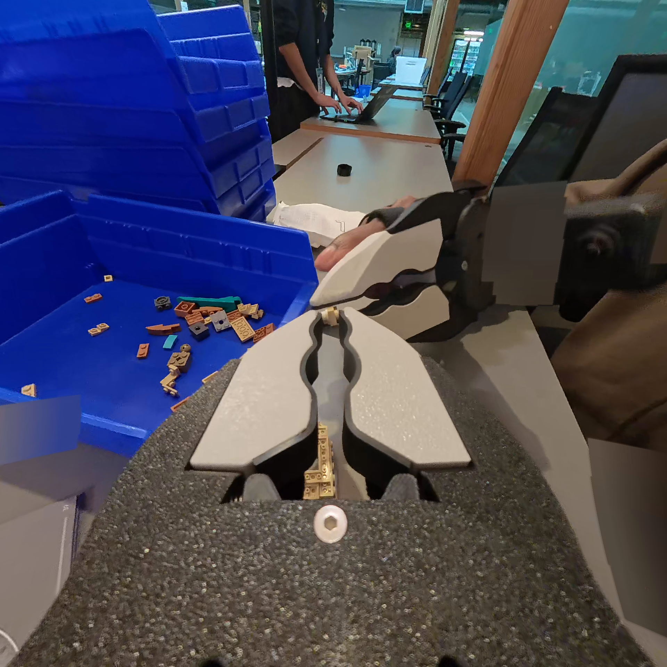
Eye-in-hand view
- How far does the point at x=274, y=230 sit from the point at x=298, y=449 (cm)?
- 24.2 cm
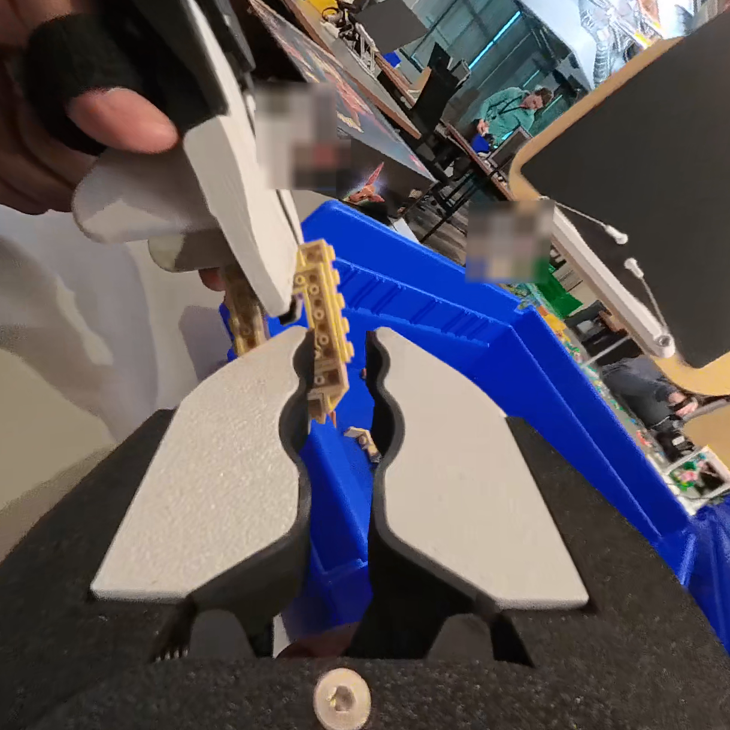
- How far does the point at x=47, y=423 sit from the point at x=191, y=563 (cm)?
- 14.0 cm
